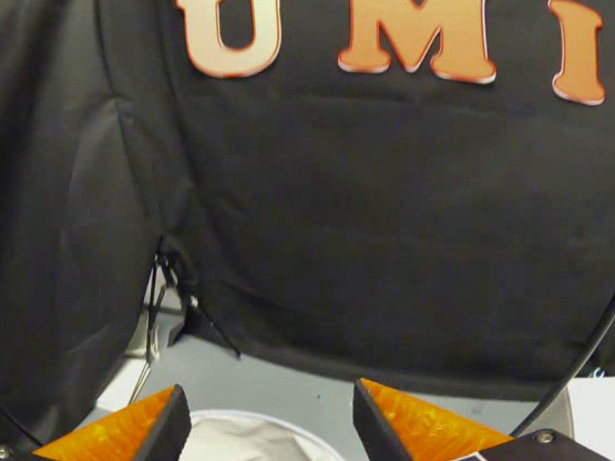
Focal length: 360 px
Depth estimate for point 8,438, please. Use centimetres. 64.2 centimetres
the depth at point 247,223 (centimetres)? 104.9 centimetres
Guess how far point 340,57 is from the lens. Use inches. 31.4 inches
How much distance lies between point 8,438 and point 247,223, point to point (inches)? 47.0 inches
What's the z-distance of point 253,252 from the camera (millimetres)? 1069 millimetres
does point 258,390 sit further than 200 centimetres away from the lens No
